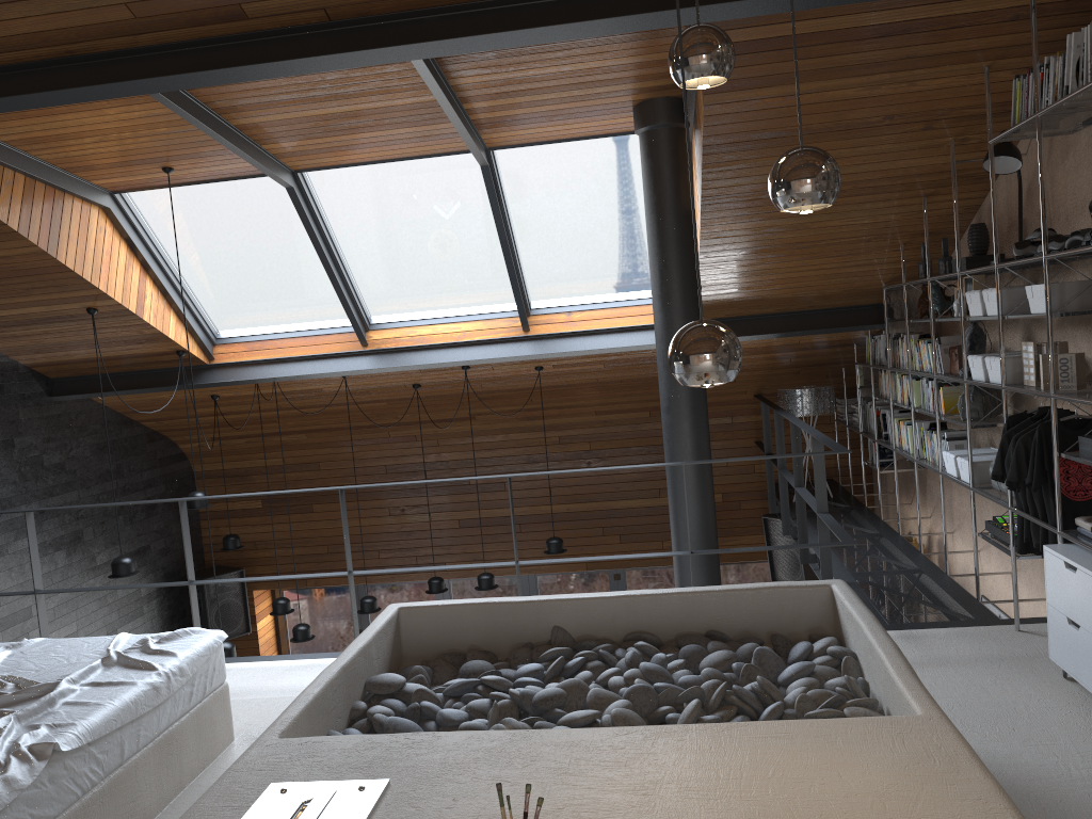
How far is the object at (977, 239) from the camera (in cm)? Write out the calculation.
Opposite edges: (978, 222), (978, 256)
Actual size ≈ 18.2 cm
Size in the image = 256 - 222 = 34 px
Focal length ≈ 950 px
Distance from the camera = focal length * actual size / size in the image = 950 * 18.2 / 34 = 508.5 cm
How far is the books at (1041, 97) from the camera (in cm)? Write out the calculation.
Opposite edges: (1030, 70), (1030, 117)
Actual size ≈ 20.3 cm
Size in the image = 117 - 70 = 47 px
Distance from the camera = focal length * actual size / size in the image = 950 * 20.3 / 47 = 410.3 cm
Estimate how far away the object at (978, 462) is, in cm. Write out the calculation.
Opposite edges: (942, 456), (997, 452)
Actual size ≈ 31.7 cm
Size in the image = sqrt((997 - 942)^2 + (456 - 452)^2) = 55 px
Distance from the camera = focal length * actual size / size in the image = 950 * 31.7 / 55 = 547.5 cm
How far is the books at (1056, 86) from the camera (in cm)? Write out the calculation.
Opposite edges: (1049, 56), (1049, 106)
Actual size ≈ 21.3 cm
Size in the image = 106 - 56 = 50 px
Distance from the camera = focal length * actual size / size in the image = 950 * 21.3 / 50 = 404.7 cm
